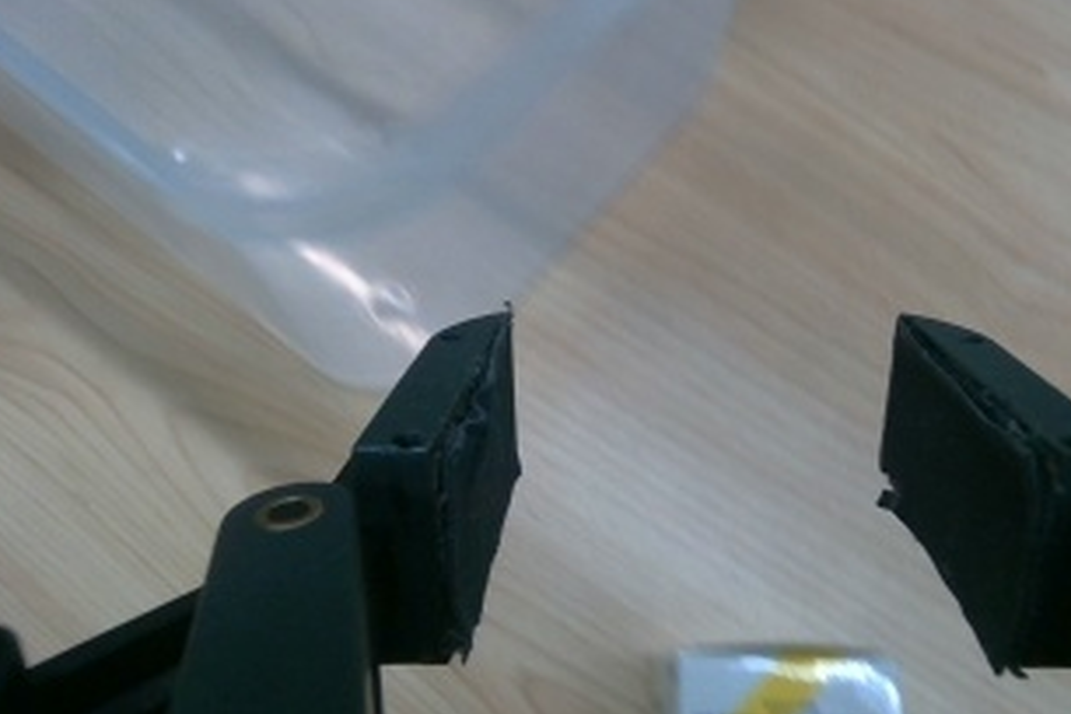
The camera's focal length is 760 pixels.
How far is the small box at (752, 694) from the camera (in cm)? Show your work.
Actual size ≈ 4.4 cm
Edges: (673, 694), (897, 694)
Size in the image = 897 - 673 = 224 px
Depth = focal length × actual size / size in the image = 760 × 4.4 / 224 = 14.9 cm
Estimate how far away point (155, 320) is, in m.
0.213
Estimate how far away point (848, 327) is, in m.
0.235
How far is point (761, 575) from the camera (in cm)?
20.0
